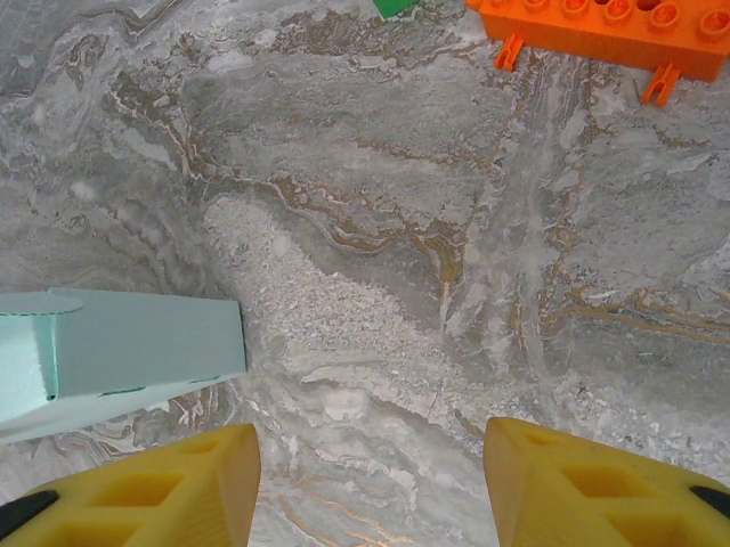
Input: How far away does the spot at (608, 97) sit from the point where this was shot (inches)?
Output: 7.2
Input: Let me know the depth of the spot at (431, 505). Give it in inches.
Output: 7.6
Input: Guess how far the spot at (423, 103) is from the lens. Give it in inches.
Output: 8.7
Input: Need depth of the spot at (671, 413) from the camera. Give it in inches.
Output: 6.3
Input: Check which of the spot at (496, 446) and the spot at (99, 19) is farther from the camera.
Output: spot at (99, 19)
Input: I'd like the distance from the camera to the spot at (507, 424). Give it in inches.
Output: 3.4
